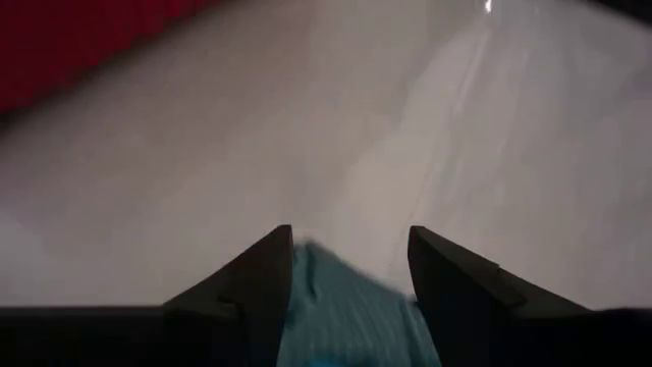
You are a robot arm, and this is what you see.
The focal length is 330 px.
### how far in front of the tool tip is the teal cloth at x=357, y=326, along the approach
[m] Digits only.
0.075

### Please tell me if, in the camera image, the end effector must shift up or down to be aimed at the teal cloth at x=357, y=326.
down

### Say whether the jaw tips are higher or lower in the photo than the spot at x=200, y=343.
higher

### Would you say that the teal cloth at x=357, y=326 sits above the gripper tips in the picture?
no

